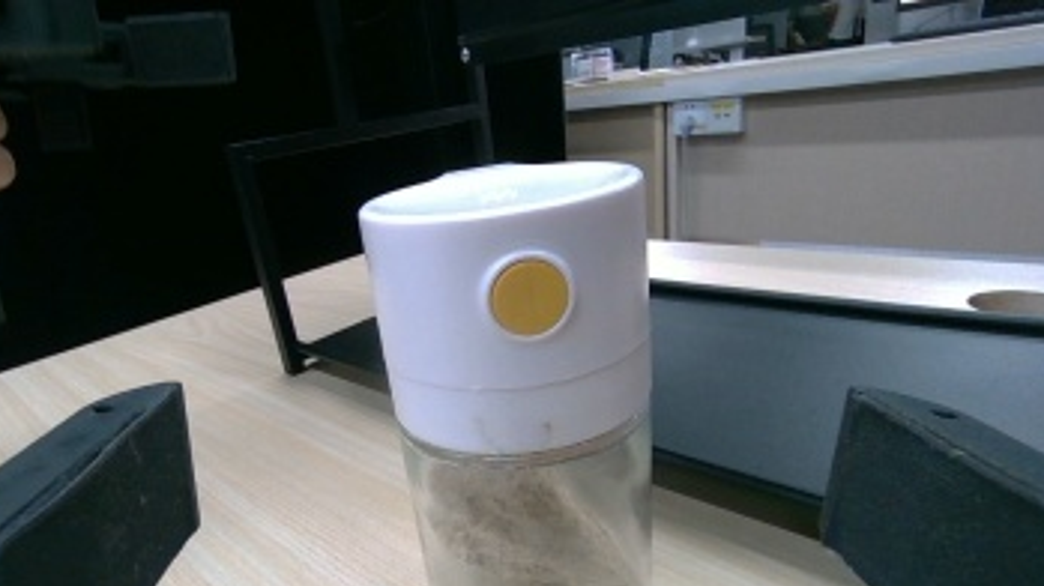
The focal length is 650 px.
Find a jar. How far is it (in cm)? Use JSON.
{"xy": [524, 449], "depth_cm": 13.7}
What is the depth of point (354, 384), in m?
0.40
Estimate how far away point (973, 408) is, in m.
0.27
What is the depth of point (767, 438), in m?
0.27
